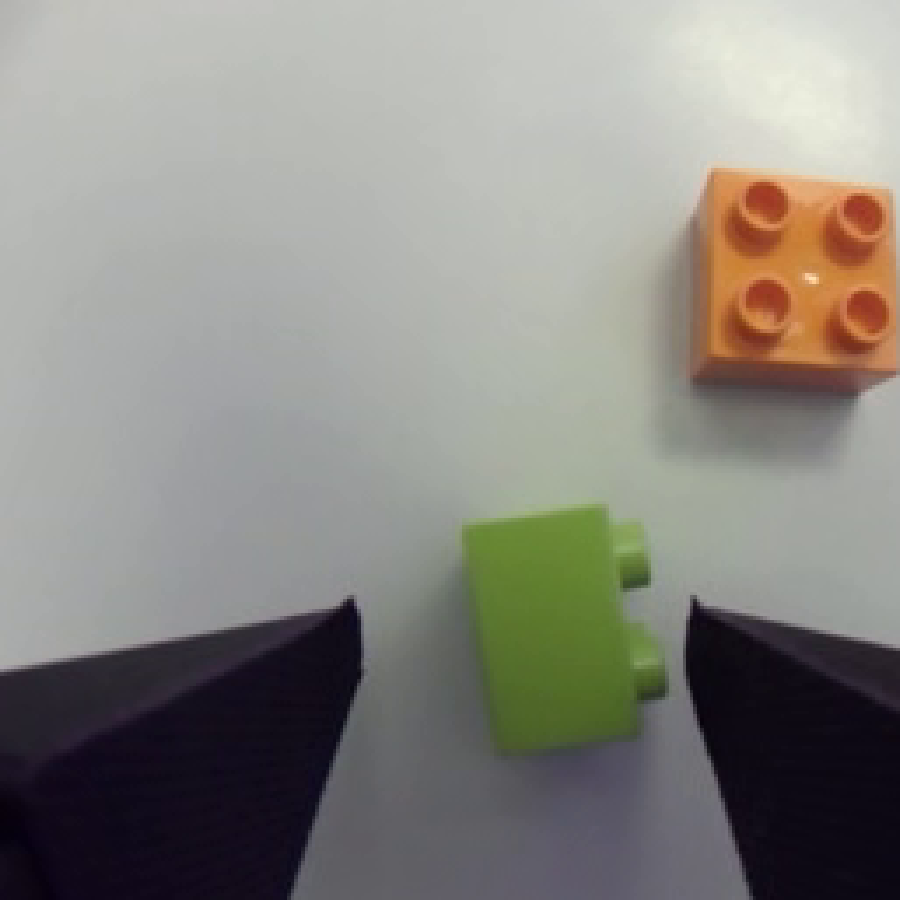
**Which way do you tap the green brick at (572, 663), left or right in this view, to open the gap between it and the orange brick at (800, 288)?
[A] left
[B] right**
A

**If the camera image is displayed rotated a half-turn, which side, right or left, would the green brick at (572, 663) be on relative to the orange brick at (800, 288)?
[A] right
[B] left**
A

